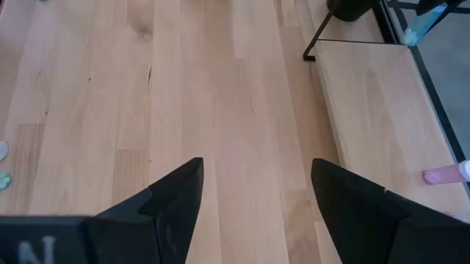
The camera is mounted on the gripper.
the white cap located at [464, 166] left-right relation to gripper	Right
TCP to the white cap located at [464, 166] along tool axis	17.5 centimeters
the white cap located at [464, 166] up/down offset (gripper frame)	Down by 9.4 centimeters
